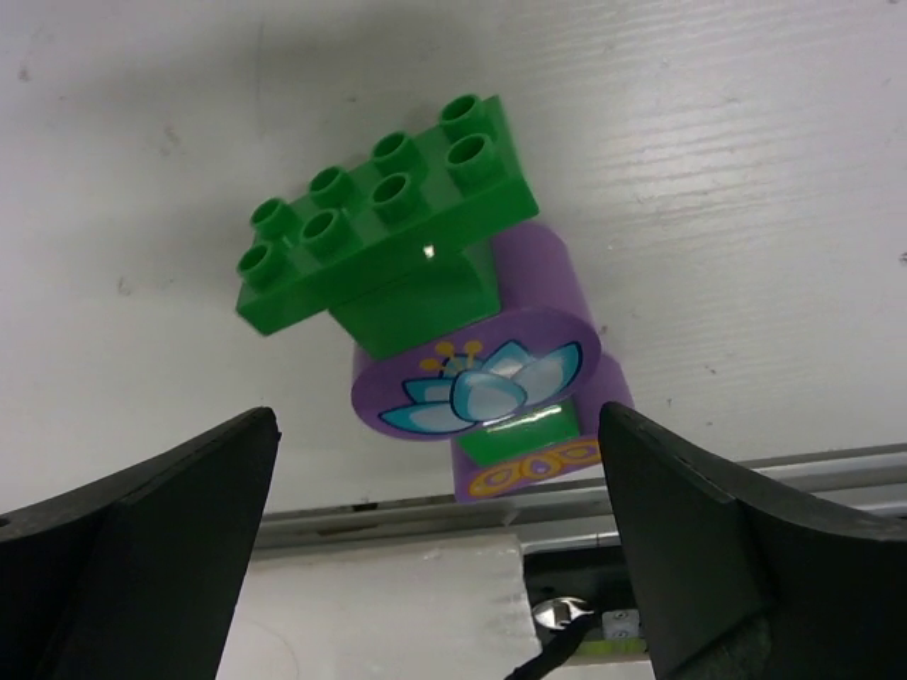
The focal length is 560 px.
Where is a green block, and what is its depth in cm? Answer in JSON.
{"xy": [549, 425], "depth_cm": 15.7}
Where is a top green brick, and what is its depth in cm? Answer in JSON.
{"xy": [432, 191], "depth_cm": 10.6}
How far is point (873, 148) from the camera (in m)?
0.148
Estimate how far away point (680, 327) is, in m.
0.184
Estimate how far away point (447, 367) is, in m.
0.133
